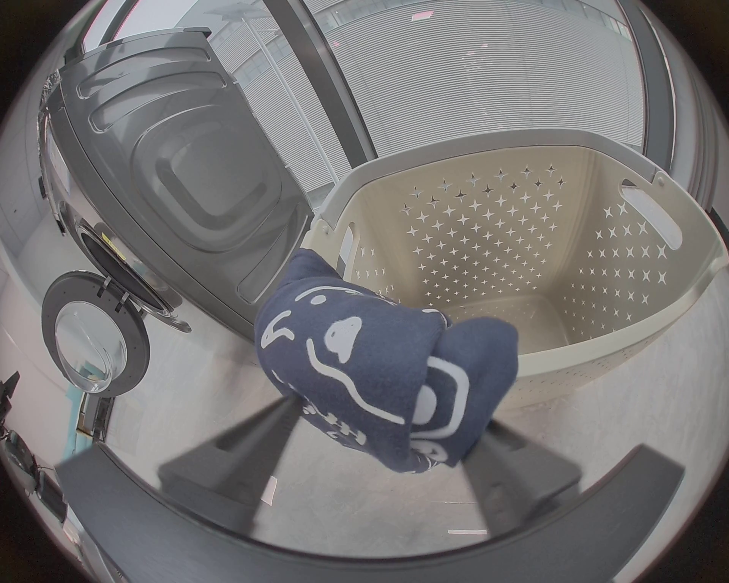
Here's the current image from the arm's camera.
[request] How far does the camera sit from the garment located at (365, 364)?
(A) 5.5 cm
(B) 1.2 cm
(C) 2.6 cm
[reply] (A) 5.5 cm
[request] From this vantage point, how far off is the point at (366, 168)?
(A) 22.9 cm
(B) 2.7 cm
(C) 5.5 cm
(D) 11.3 cm
[reply] (A) 22.9 cm
[request] Which one is closer up, the point at (534, 226) or the point at (520, 323)?
(A) the point at (520, 323)
(B) the point at (534, 226)
[reply] (B) the point at (534, 226)
[request] Between the point at (360, 121) and the point at (402, 334), what's closest to the camera?
(A) the point at (402, 334)
(B) the point at (360, 121)
[reply] (A) the point at (402, 334)
[request] Depth reading at the point at (230, 339)?
(A) 15.2 cm
(B) 6.9 cm
(C) 33.3 cm
[reply] (C) 33.3 cm
[request] What distance separates the point at (389, 120) from the camera?
(A) 38.0 cm
(B) 61.1 cm
[reply] (B) 61.1 cm
[request] Measure the point at (402, 334) to the garment located at (365, 364), straight line. Measure in centimeters.
[reply] 1.4 cm
[request] Please give distance of the point at (230, 339) from the point at (389, 120).
(A) 338.3 cm
(B) 87.9 cm
(C) 172.4 cm
[reply] (B) 87.9 cm
